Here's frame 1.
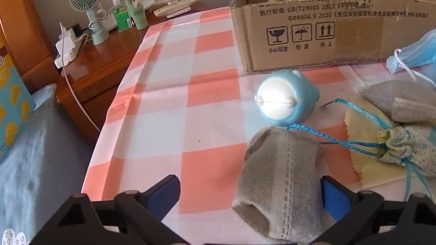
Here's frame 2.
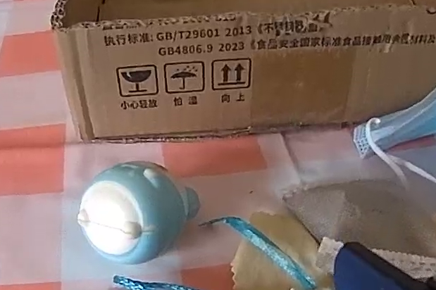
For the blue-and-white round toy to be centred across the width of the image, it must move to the right.
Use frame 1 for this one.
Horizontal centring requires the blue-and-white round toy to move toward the left.
